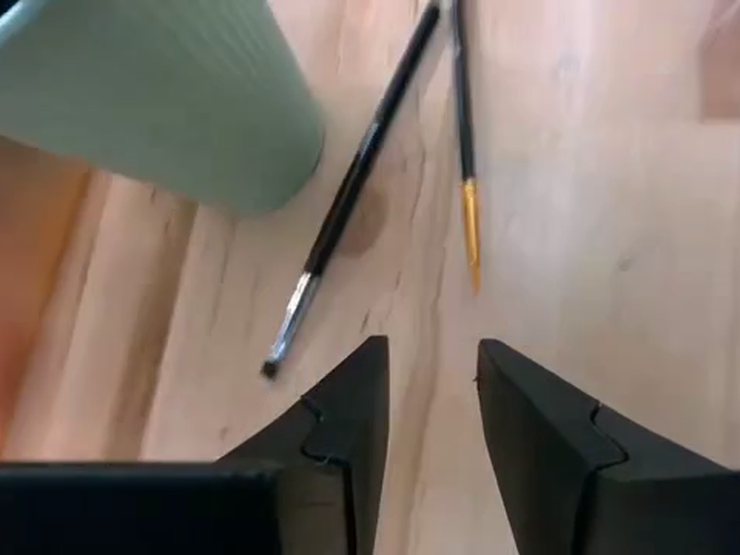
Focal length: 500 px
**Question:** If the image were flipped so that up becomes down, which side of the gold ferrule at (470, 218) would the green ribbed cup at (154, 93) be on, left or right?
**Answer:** left

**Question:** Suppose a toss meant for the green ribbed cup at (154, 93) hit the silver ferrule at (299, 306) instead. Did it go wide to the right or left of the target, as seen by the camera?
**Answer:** right

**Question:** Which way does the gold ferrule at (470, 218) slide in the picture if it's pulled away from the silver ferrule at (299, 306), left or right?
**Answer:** right

